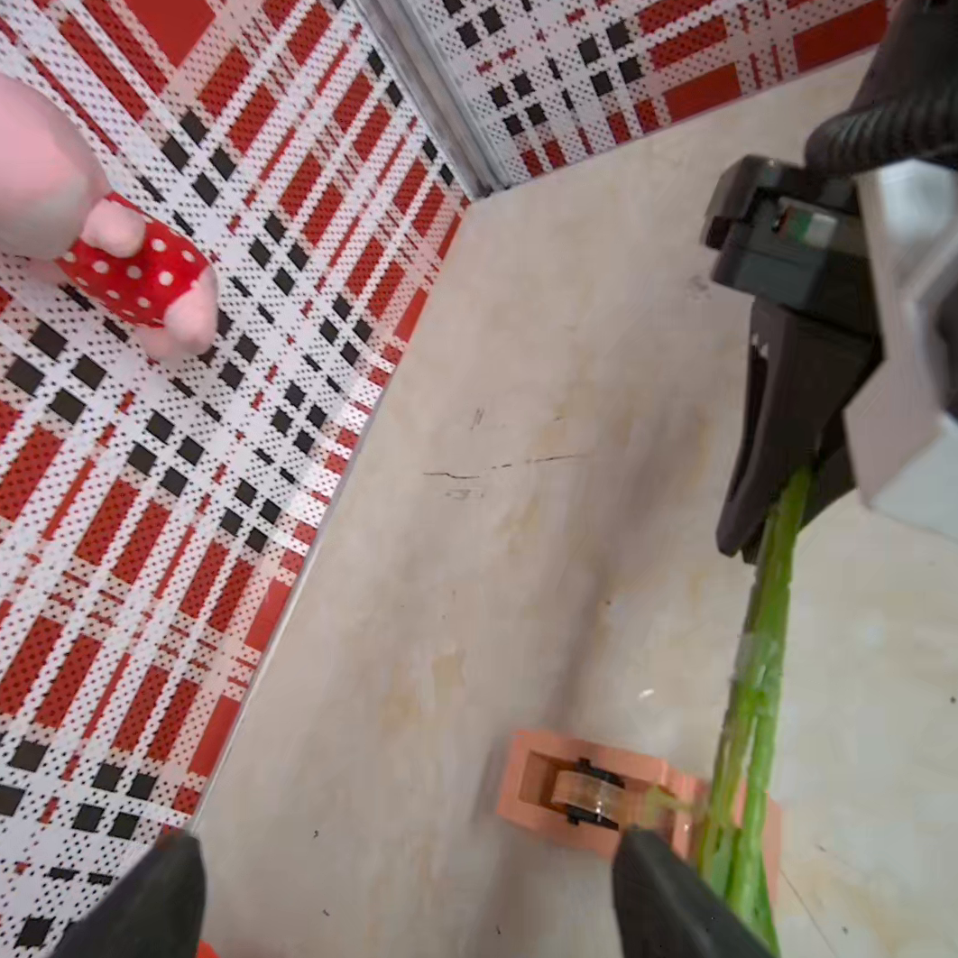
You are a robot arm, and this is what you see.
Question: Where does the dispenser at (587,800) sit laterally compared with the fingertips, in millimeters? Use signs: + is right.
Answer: 82

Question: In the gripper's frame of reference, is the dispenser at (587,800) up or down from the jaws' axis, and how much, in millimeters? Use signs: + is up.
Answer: -141

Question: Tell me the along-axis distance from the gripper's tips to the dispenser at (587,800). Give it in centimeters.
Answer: 12.8

